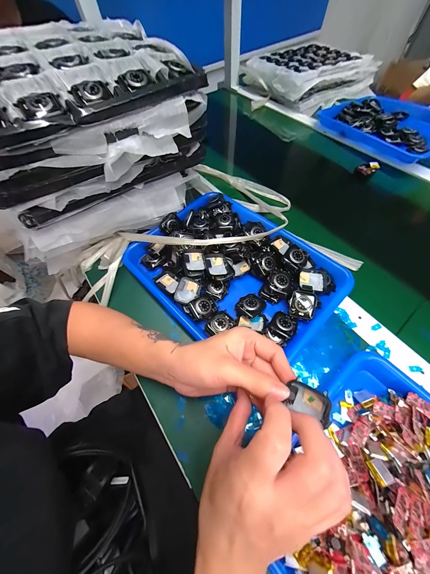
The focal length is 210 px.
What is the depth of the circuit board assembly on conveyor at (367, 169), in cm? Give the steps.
Edges: (355, 172), (379, 164)
Actual span ≈ 6.2 cm
Span in pixels = √((379 − 355)² + (172 − 164)²) = 25 px
Depth = focal length × actual span ÷ span in pixels = 210 × 6.2 ÷ 25 = 52.1 cm
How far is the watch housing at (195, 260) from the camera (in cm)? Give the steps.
Edges: (183, 260), (204, 260)
Actual span ≈ 3.5 cm
Span in pixels = 204 − 183 = 21 px
Depth = focal length × actual span ÷ span in pixels = 210 × 3.5 ÷ 21 = 35.0 cm
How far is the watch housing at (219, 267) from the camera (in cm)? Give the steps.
Edges: (206, 270), (234, 270)
Actual span ≈ 4.6 cm
Span in pixels = 234 − 206 = 28 px
Depth = focal length × actual span ÷ span in pixels = 210 × 4.6 ÷ 28 = 34.5 cm
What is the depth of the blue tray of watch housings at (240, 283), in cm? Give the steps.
Edges: (131, 243), (299, 353)
Actual span ≈ 34.1 cm
Span in pixels = √((299 − 131)² + (353 − 243)²) = 201 px
Depth = focal length × actual span ÷ span in pixels = 210 × 34.1 ÷ 201 = 35.6 cm
